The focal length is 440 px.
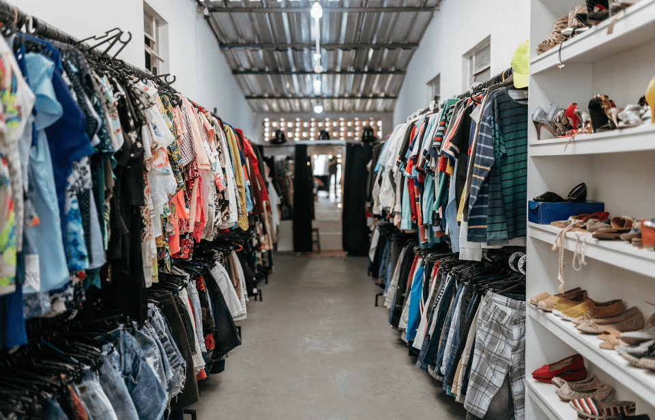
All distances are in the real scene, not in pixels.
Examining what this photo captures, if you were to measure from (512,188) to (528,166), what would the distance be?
21cm

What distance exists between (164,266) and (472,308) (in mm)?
1796

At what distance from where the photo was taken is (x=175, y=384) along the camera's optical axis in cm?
220

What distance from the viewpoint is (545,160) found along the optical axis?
2.11 meters

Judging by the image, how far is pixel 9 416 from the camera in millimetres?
1253

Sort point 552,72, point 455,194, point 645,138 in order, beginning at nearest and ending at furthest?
point 645,138
point 552,72
point 455,194

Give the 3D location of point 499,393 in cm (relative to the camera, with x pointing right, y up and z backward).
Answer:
(88, -94, -228)

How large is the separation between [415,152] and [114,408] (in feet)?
8.04

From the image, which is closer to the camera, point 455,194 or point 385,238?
point 455,194

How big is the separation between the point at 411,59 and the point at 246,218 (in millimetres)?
5200

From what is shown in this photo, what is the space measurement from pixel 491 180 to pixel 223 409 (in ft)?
7.18

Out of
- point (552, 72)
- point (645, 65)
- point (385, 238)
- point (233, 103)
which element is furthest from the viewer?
point (233, 103)

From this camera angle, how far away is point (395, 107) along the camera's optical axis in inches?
400

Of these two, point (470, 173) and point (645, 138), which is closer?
point (645, 138)

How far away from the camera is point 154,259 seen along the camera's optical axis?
2156 mm

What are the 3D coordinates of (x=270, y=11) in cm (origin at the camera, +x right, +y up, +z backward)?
(-78, 272, -611)

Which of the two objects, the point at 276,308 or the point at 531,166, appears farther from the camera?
the point at 276,308

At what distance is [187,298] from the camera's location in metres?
2.71

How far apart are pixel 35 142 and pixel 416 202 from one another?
2.67 meters

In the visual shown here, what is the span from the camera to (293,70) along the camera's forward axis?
857 cm

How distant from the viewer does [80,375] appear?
5.13 ft

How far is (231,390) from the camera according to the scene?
3160mm

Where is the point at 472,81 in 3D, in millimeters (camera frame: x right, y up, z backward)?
(1566, 1385, -4805)
